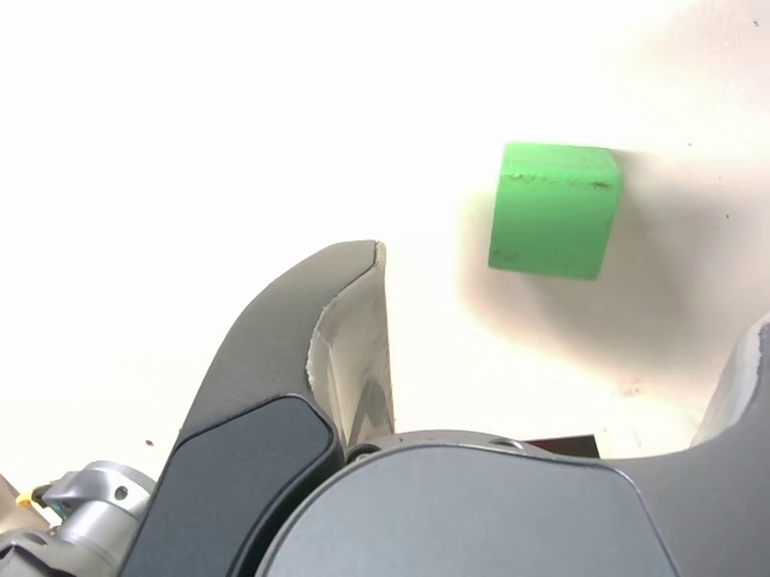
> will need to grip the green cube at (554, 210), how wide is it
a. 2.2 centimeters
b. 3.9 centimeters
b.
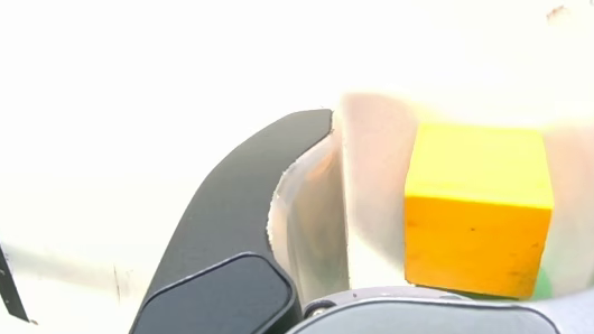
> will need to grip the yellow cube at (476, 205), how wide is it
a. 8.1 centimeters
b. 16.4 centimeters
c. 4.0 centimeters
c.
